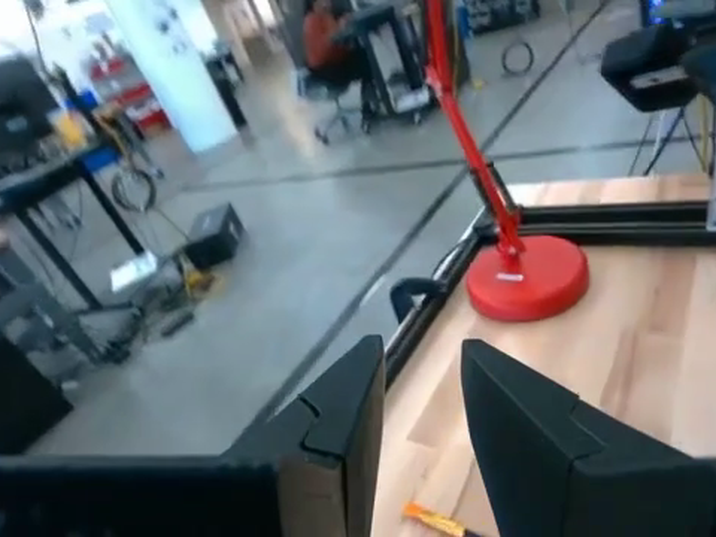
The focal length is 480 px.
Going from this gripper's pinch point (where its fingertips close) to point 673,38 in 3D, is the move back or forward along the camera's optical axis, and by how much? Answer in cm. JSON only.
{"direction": "forward", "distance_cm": 16.4}

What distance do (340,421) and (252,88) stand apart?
19.859 feet

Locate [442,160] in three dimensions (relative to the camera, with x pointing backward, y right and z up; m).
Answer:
(-3.259, 0.573, 0.732)

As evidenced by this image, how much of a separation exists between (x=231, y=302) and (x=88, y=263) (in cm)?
173.0

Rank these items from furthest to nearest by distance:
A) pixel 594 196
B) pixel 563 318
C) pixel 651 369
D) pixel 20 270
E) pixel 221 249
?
pixel 221 249 > pixel 20 270 > pixel 594 196 > pixel 563 318 > pixel 651 369

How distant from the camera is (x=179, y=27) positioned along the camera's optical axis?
5027 mm

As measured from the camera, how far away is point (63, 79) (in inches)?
103.38

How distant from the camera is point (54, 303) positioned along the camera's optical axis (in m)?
2.544

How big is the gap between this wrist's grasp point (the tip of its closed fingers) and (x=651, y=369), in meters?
0.421

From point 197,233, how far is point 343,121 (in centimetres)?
211.5

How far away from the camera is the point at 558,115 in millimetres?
3208

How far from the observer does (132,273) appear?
313.9 centimetres

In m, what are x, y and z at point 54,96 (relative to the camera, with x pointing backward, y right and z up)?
(-2.632, -1.617, 0.919)

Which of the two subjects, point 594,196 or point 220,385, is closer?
point 594,196

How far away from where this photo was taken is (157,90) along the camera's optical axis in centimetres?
517.6

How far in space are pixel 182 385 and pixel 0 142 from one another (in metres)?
1.496

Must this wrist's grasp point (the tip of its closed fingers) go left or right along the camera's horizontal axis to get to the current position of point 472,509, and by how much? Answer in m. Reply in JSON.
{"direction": "right", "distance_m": 0.079}

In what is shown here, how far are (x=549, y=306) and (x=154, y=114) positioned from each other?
5.733m

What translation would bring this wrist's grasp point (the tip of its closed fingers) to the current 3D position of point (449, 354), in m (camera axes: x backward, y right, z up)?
(-0.441, 0.091, -0.078)

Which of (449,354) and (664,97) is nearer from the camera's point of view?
(664,97)

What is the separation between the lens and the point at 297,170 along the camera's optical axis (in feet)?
13.613

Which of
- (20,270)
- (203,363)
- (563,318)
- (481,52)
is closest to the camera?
(563,318)

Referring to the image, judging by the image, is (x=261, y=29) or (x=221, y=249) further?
(x=261, y=29)

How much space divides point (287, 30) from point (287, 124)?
134.1cm

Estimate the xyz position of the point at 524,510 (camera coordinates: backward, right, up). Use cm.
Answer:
(-7.1, 2.5, -3.7)

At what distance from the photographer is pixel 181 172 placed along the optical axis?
545.0 centimetres

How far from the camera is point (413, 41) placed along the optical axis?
4140 mm
